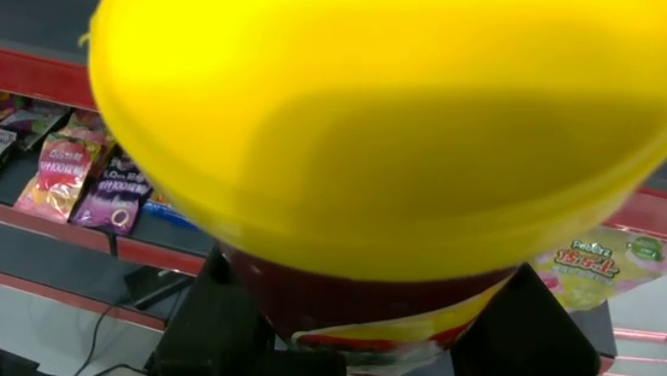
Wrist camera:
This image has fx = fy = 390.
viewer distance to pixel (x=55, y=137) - 0.77 m
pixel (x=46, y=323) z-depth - 1.05 m
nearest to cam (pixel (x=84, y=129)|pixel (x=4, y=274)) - pixel (x=84, y=129)
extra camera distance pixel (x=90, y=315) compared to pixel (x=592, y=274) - 0.45 m
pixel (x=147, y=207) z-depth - 0.71 m
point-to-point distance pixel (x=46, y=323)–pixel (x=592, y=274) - 1.27 m
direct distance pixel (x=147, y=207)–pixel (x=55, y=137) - 0.26 m
